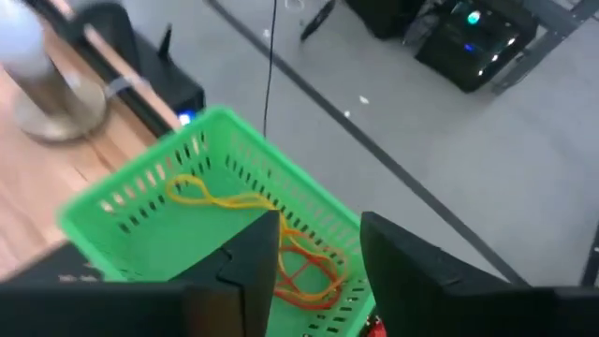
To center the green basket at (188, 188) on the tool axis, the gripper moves 9.0 cm left and 3.5 cm down.
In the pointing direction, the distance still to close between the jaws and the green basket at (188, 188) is 10.6 cm.
